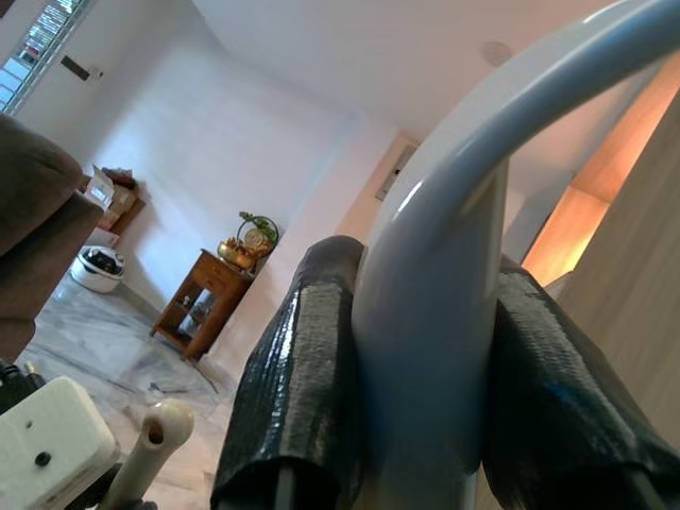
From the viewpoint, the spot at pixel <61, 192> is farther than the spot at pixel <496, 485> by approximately 33.5in.
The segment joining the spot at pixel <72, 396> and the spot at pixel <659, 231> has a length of 39.2in.
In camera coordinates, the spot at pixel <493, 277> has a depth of 2.4in.
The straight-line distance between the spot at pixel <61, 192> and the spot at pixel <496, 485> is 41.6in.
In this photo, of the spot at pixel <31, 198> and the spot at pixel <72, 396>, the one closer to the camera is the spot at pixel <72, 396>.
